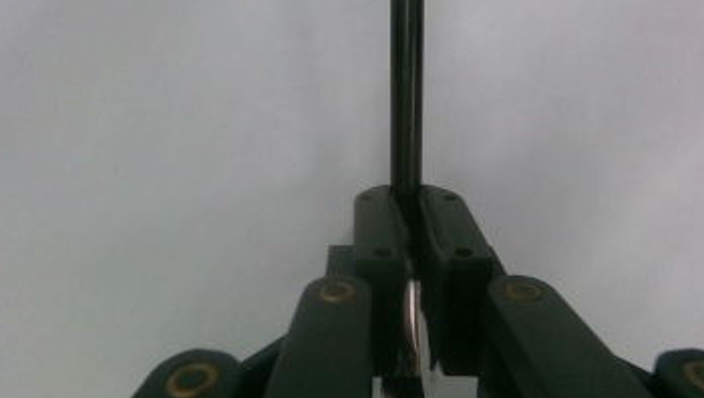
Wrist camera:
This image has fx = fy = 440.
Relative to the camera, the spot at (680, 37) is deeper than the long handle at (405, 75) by 45 mm.
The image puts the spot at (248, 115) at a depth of 124 mm.
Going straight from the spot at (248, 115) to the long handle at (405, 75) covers 54 mm.
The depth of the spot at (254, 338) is 123 mm.
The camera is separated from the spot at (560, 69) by 129 mm.
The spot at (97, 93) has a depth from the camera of 121 mm.
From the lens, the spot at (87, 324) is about 121 mm away.
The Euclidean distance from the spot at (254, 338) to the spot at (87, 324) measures 45 mm.
